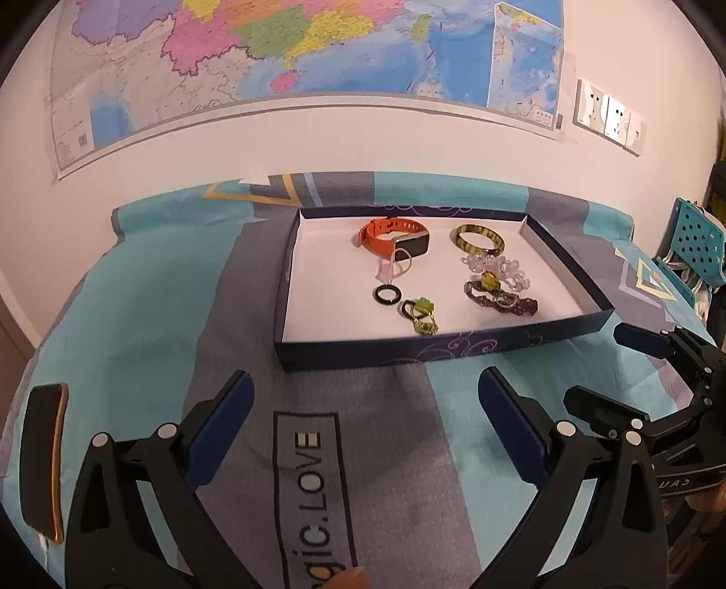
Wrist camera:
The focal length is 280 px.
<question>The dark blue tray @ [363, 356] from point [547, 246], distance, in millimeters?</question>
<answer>Around 272 millimeters</answer>
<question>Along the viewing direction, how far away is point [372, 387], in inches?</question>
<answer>Around 6.8 inches</answer>
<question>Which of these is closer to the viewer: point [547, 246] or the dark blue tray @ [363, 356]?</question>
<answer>The dark blue tray @ [363, 356]</answer>
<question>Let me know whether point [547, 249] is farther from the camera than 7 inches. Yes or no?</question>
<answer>Yes</answer>
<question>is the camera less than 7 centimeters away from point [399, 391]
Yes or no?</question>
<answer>No</answer>
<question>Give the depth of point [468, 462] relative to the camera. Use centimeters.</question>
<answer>Around 13.3 centimeters</answer>
